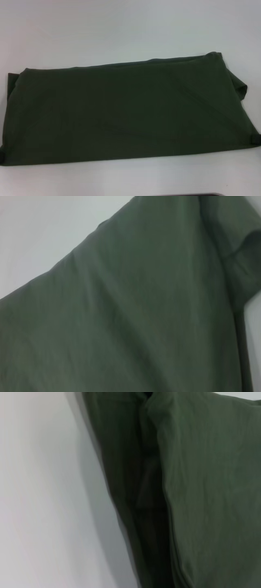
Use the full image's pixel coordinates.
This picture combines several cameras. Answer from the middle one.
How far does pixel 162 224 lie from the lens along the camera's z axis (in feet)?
0.911

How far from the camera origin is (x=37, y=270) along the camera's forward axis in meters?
0.565

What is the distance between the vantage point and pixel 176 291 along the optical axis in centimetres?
24.7

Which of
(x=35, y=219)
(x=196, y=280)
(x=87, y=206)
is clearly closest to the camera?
(x=196, y=280)

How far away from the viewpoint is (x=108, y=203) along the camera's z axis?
16.68 inches

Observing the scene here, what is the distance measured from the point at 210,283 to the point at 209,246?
1.08 inches

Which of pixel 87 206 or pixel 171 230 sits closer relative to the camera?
pixel 171 230

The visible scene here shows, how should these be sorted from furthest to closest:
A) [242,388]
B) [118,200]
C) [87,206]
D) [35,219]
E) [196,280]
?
1. [35,219]
2. [87,206]
3. [118,200]
4. [196,280]
5. [242,388]

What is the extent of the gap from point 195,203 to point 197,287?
0.064 metres

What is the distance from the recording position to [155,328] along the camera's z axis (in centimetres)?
25.3

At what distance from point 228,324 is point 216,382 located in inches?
1.48

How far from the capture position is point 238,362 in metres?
0.212

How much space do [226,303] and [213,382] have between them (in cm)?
5.2

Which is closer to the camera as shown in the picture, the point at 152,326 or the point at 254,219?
the point at 254,219

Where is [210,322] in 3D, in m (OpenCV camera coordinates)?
(0.051, 0.018, 0.224)

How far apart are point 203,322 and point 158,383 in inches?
2.09

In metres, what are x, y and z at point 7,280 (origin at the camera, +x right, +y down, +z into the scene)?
(-0.239, -0.026, 0.691)

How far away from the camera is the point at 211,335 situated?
0.220 metres

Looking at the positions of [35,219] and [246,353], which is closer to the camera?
[246,353]

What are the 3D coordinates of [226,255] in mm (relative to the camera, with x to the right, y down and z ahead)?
(64, -25, 233)

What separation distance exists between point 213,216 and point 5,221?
2.205 ft

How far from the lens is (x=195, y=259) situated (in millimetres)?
243

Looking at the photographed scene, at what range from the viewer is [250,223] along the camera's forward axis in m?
0.222
